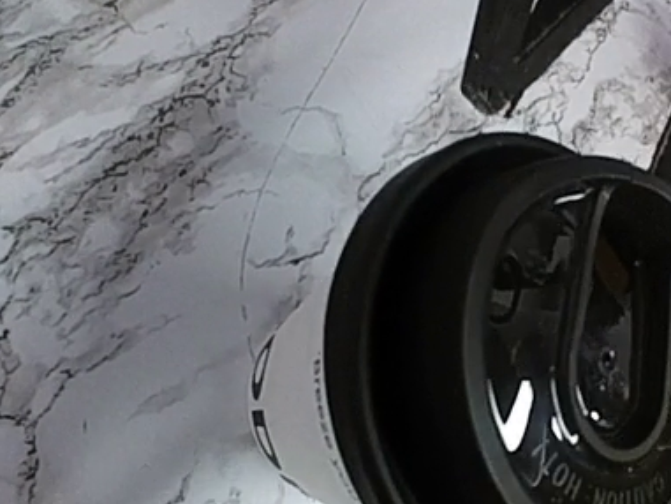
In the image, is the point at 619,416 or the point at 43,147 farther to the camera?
the point at 43,147

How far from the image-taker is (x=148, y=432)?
17.0 cm

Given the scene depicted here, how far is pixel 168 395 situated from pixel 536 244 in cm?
12.8

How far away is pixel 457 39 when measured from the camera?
0.268 meters

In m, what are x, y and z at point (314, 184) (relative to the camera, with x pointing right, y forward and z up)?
(-0.008, 0.216, 0.025)

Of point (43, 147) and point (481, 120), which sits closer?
point (43, 147)

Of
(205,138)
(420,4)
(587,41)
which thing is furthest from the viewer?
(587,41)

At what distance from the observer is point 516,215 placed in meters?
0.085

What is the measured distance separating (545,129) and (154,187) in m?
0.186

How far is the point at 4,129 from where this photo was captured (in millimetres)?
176

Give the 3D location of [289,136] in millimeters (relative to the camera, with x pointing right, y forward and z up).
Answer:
(-17, 218, 42)

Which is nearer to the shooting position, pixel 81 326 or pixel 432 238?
pixel 432 238

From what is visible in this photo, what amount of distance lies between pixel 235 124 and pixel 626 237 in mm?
147

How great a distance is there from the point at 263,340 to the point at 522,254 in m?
0.119

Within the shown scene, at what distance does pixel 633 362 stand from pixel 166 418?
0.134 metres

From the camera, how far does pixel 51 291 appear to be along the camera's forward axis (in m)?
0.170

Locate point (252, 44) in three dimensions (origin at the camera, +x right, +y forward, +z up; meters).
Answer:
(-0.034, 0.221, 0.080)

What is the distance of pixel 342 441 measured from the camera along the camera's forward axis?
0.083 m

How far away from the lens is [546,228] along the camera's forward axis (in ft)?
0.298

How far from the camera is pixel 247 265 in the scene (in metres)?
0.198

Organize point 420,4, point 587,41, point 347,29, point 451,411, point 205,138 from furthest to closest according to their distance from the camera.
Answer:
point 587,41 → point 420,4 → point 347,29 → point 205,138 → point 451,411

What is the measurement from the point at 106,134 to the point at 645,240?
166 mm

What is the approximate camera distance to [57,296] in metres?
0.170
